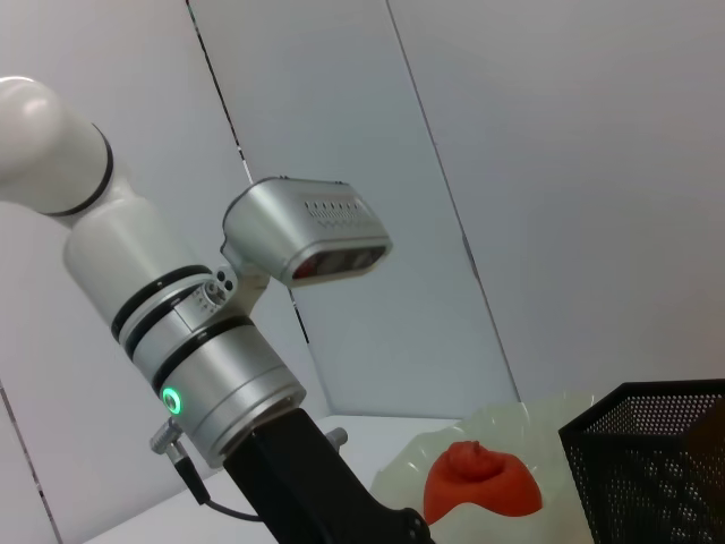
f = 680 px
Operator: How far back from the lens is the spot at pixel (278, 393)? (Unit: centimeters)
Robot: 34.8 centimeters.
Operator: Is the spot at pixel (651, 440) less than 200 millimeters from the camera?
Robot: No.
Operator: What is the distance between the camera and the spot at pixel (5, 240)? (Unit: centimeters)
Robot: 83.7 centimeters.
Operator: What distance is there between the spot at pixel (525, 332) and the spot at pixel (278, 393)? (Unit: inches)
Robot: 15.6 inches.
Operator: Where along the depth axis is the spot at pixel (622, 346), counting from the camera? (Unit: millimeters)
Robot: 605 millimeters.
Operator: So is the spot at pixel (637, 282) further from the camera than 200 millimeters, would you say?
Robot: Yes.
